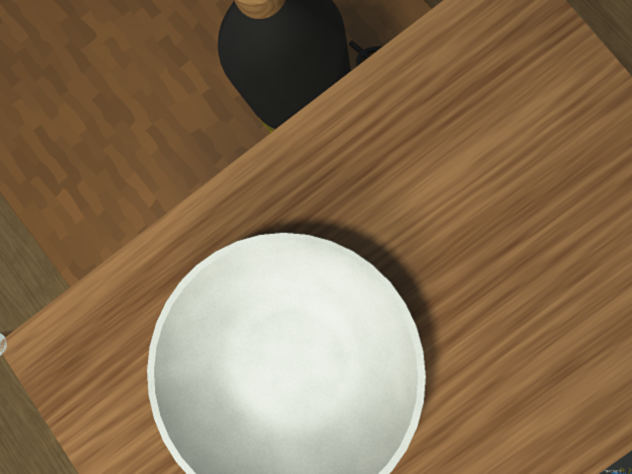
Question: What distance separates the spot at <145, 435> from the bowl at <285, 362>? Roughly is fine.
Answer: 0.08m

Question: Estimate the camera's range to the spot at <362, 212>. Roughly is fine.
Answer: 0.26m

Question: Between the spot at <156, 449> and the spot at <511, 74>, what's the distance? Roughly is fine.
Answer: 0.25m

